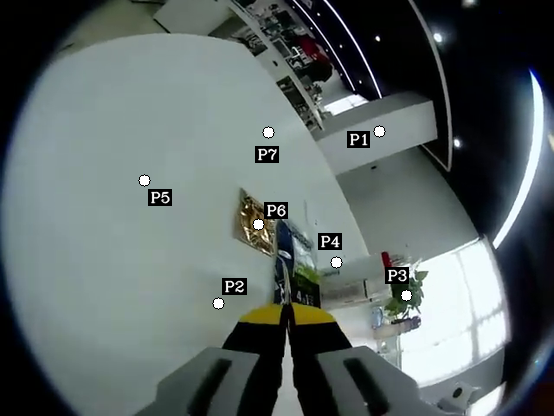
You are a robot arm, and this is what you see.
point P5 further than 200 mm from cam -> no
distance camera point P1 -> 2122 mm
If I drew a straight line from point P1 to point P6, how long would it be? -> 2661 mm
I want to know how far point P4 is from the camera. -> 446 mm
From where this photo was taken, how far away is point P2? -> 127 mm
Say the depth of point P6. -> 209 mm
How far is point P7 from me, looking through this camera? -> 342 mm
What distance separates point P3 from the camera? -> 782 mm
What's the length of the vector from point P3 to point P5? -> 1117 mm
